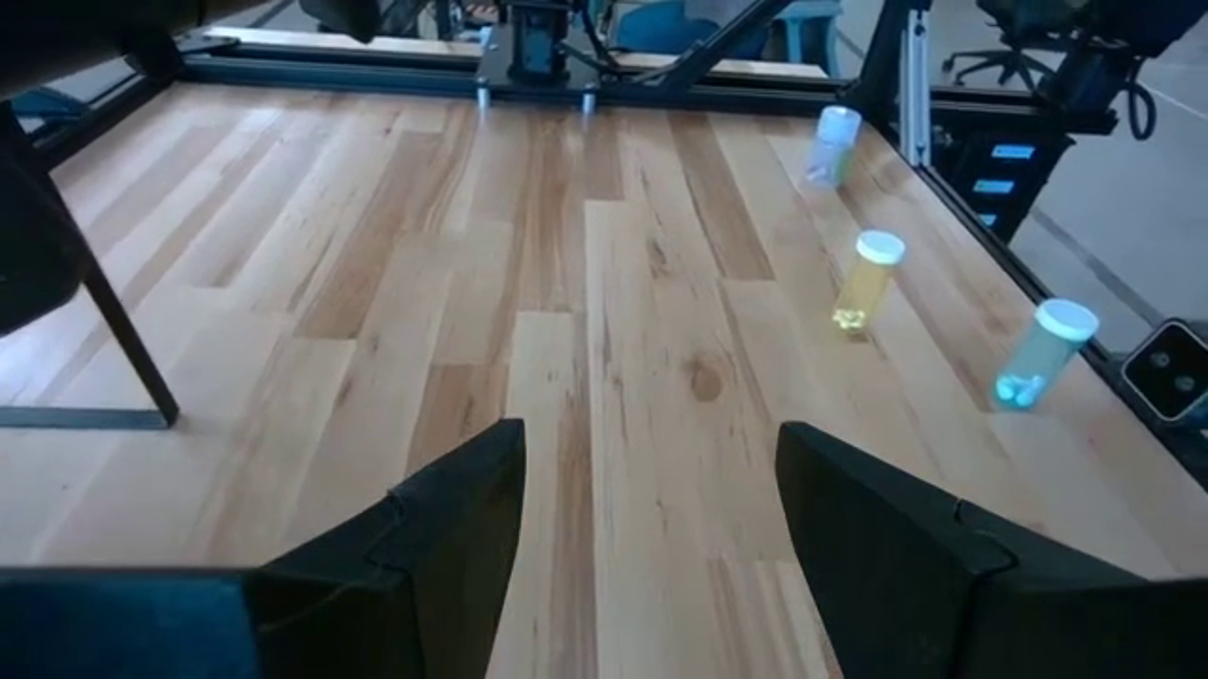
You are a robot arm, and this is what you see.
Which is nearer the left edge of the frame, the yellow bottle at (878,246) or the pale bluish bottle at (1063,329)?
The yellow bottle
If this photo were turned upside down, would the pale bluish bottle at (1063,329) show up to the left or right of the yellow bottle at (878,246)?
Left
